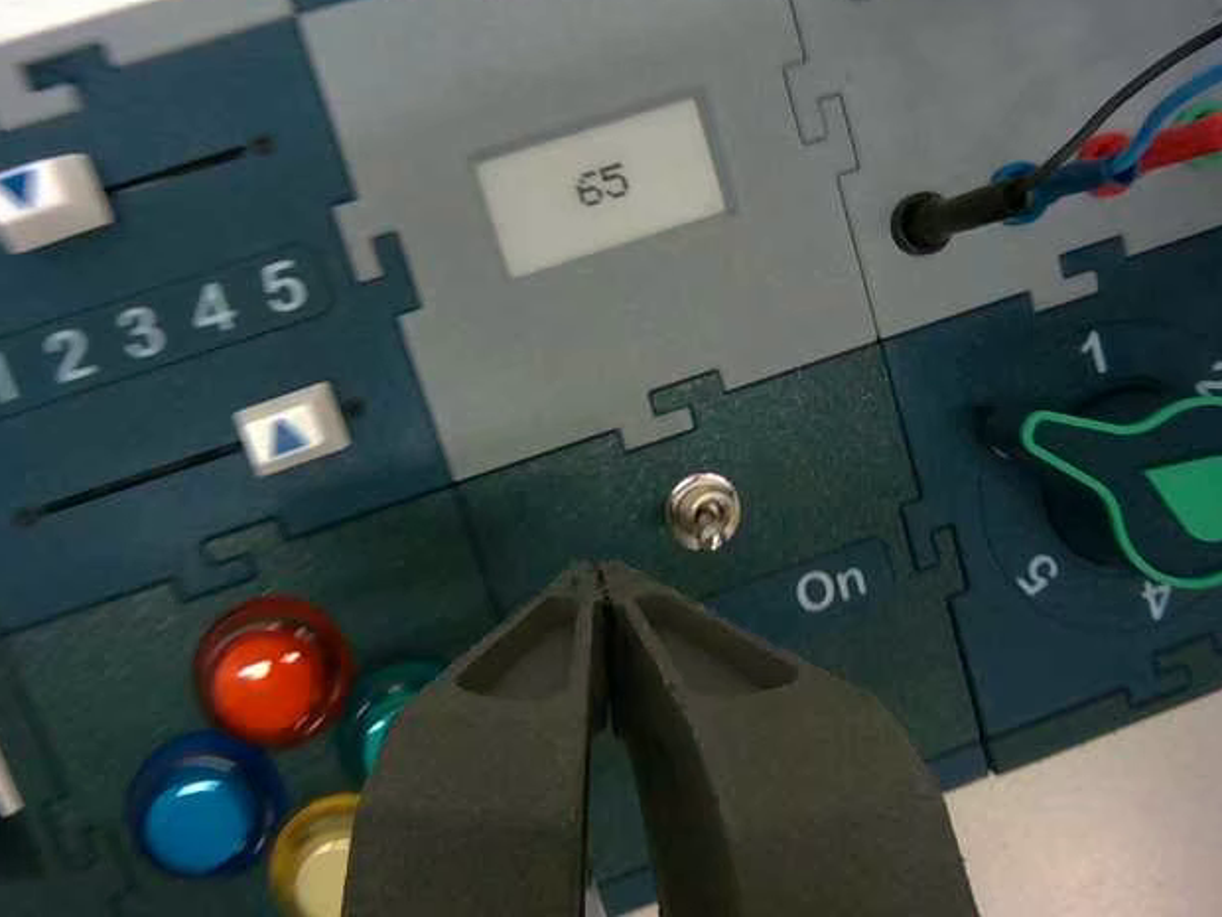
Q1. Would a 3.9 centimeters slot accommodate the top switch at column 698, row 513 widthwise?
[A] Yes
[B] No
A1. A

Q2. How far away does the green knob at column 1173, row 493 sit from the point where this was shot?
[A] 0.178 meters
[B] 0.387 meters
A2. A

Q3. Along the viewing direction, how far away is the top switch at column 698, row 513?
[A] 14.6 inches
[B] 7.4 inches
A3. B

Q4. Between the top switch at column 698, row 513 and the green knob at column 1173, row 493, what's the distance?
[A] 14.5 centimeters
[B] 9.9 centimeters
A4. B

